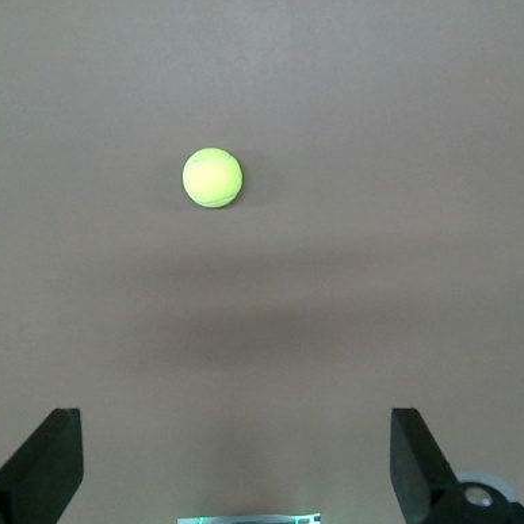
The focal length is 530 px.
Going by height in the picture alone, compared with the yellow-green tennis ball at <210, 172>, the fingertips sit lower.
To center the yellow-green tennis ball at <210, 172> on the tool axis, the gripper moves 5.6 cm to the left and 7.6 cm up.
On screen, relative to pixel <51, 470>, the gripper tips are higher.
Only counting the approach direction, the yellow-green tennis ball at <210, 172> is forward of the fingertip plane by 41.9 cm.
